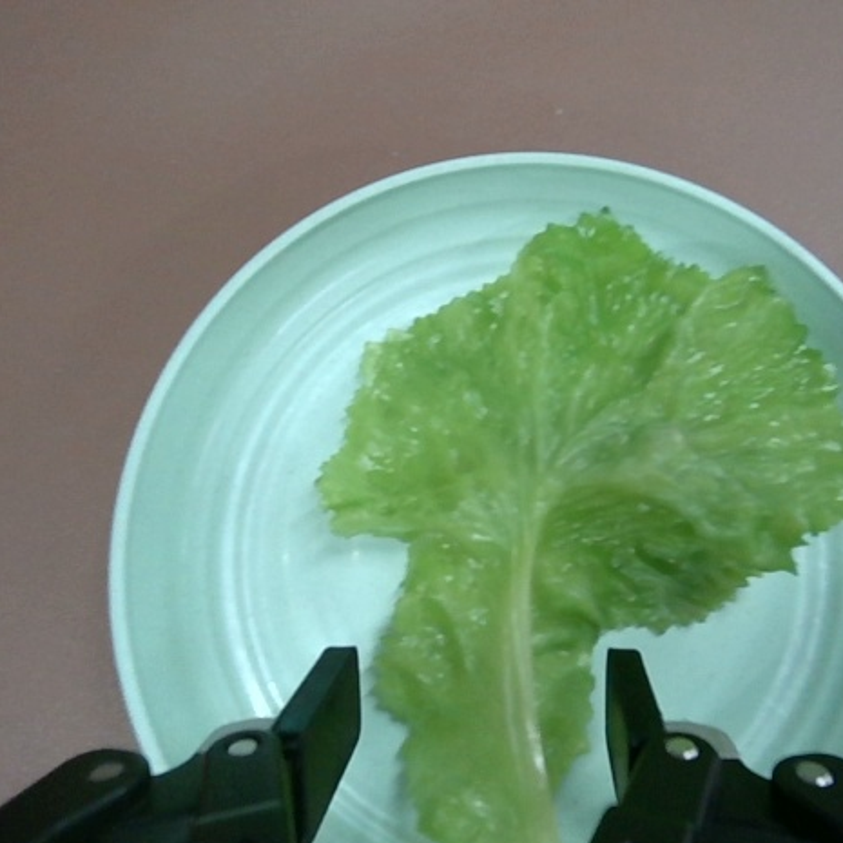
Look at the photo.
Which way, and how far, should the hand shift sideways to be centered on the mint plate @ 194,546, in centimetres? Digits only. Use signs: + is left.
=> 6.8
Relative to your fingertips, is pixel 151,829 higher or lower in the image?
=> lower
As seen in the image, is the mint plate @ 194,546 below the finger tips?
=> no
